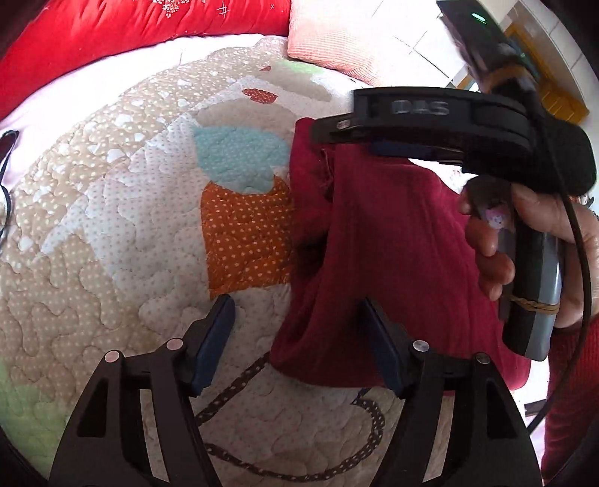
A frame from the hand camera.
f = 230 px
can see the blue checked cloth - N
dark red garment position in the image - 393,244
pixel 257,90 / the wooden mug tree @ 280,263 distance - Can't see any wooden mug tree
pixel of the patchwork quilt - 131,232
